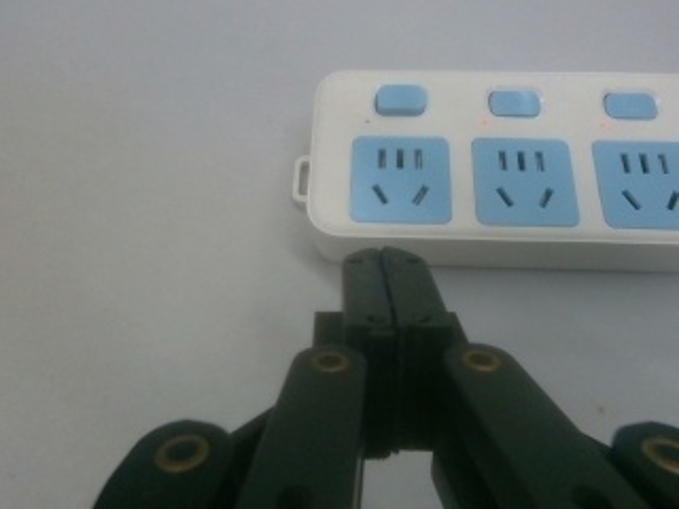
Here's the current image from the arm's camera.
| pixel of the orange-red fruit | Can't see any orange-red fruit. |
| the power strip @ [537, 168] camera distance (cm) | 16.0 |
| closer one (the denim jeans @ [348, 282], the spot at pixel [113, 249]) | Not in the image. |
